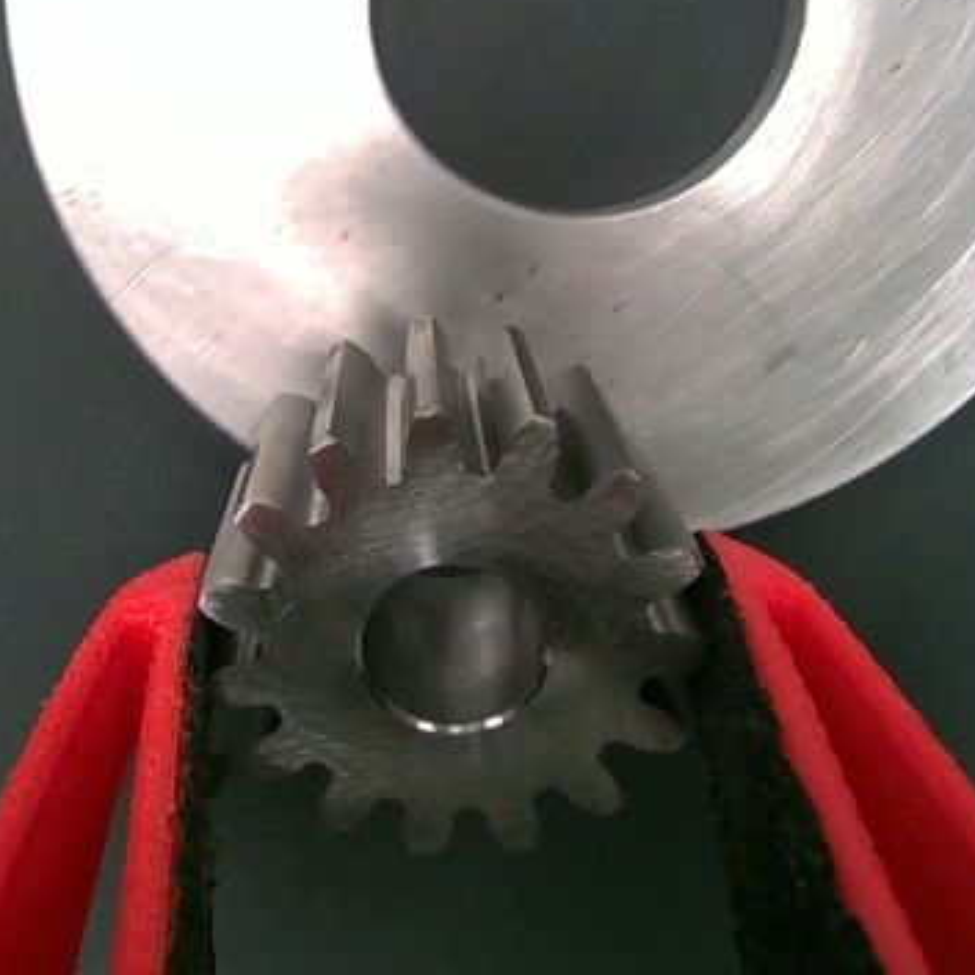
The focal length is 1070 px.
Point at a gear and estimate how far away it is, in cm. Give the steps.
Position in the image: (448, 567)
Edges: (270, 709), (642, 470)
Apparent size = √((642 − 270)² + (709 − 470)²) = 442 px
Actual size ≈ 3.6 cm
Distance from the camera = focal length × actual size ÷ apparent size = 1070 × 3.6 ÷ 442 = 8.7 cm
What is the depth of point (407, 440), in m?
0.08
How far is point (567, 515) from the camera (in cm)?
8.2
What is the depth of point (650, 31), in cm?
13.1
